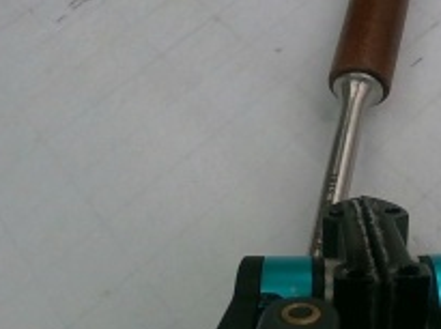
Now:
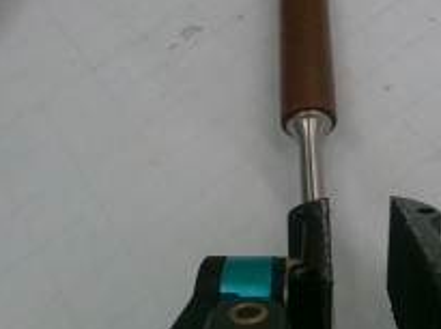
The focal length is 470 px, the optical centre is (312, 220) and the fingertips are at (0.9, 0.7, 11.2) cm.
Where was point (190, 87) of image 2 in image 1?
[77, 60]
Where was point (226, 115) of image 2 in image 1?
[115, 86]
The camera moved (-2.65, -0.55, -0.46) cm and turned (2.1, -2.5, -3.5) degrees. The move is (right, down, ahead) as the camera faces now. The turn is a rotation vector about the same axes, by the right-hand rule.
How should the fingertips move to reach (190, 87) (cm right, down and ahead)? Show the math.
In image 1: (77, 60)
Lens distortion: small
Corrected for the turn = (77, 60) rotated by (-2.1, 2.5, 3.5) degrees = (114, 69)
Shift in x = 114 - 190 = -76 px
Pixels from centre = 114 - 312 = -198 px
Depth = (focal length * move right - pixels from centre * move ahead) / shift = (470 * (-2.65) - (-198) * (-0.46)) / (-76) = (-1245.5 - 91.08) / (-76) = -1336.58 / (-76) = 17.6 cm
Right of the camera = (x - centre x) * depth / focal length = (190 - 312) * 17.6 / 470 = -4.6 cm
Down from the camera = (y - centre y) * depth / focal length = (87 - 220) * 17.6 / 470 = -5.0 cm
From the fingertips = (right, down, depth) - fingertips = (-4.6, -5.0, 17.6) - (0.9, 0.7, 11.2) = (-5.5, -5.7, 6.4) cm
Between the fingers? no
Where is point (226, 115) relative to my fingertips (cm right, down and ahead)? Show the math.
In image 1: (115, 86)
Lens distortion: small
Corrected for the turn = (115, 86) rotated by (-2.1, 2.5, 3.5) degrees = (148, 96)
Shift in x = 148 - 226 = -78 px
Pixels from centre = 148 - 312 = -164 px
Depth = (focal length * move right - pixels from centre * move ahead) / shift = (470 * (-2.65) - (-164) * (-0.46)) / (-78) = (-1245.5 - 75.44) / (-78) = -1320.94 / (-78) = 16.9 cm
Right of the camera = (x - centre x) * depth / focal length = (226 - 312) * 16.9 / 470 = -3.1 cm
Down from the camera = (y - centre y) * depth / focal length = (115 - 220) * 16.9 / 470 = -3.8 cm
From the fingertips = (right, down, depth) - fingertips = (-3.1, -3.8, 16.9) - (0.9, 0.7, 11.2) = (-4.0, -4.5, 5.7) cm
Between the fingers? no
